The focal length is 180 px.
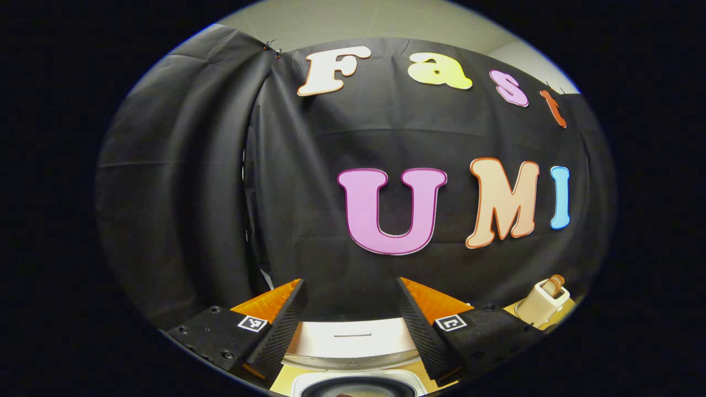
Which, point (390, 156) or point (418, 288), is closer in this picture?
point (418, 288)

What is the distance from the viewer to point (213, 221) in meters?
0.385

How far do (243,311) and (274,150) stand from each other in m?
0.566

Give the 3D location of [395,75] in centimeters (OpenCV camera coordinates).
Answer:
(15.8, -53.0, 48.6)

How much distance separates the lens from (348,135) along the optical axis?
1.763 feet

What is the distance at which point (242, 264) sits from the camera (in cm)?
42.9

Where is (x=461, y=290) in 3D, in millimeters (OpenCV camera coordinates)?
(416, 391, 499)

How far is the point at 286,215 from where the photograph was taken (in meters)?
0.526

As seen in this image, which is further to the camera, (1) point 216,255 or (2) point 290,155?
(2) point 290,155

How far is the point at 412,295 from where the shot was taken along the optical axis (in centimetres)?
10.9

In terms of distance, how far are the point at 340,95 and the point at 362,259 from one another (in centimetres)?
66.2

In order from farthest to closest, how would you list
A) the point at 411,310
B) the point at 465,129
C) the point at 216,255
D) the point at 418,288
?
1. the point at 465,129
2. the point at 216,255
3. the point at 418,288
4. the point at 411,310

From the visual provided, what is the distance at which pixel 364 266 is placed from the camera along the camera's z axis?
551 mm

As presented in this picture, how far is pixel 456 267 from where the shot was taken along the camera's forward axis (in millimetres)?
498

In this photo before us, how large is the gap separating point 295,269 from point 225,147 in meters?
0.507

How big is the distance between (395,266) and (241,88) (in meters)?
0.926

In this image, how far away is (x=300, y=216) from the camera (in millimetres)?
542

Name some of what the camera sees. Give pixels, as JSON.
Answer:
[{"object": "raised lid", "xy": [353, 337]}, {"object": "toaster", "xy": [543, 300]}]
